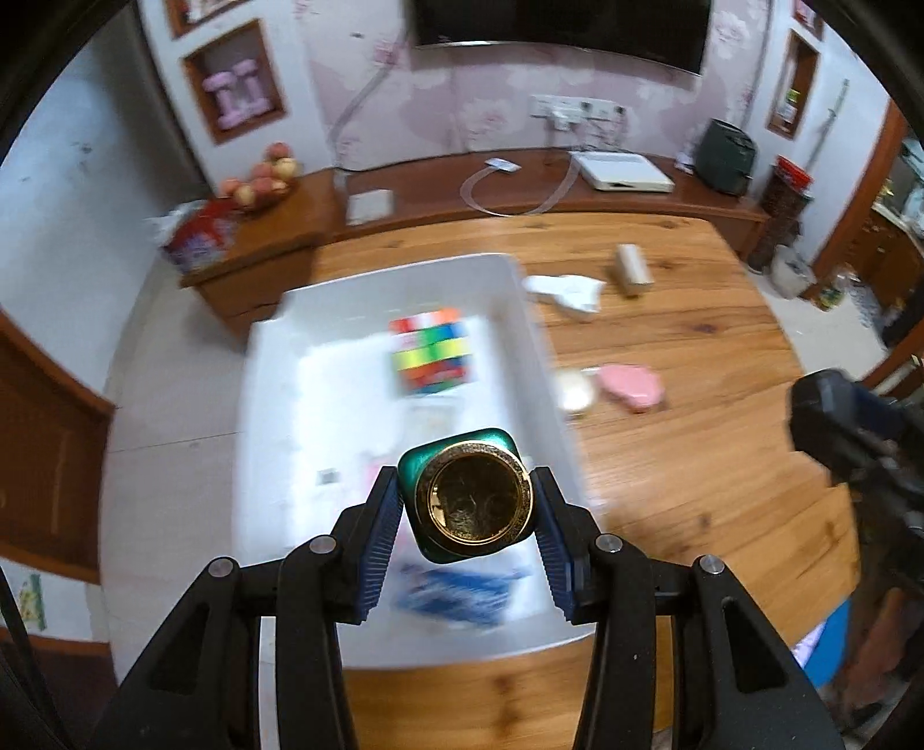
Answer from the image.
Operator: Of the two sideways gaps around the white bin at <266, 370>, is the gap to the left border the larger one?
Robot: no
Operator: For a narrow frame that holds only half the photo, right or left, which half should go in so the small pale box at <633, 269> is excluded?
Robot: left
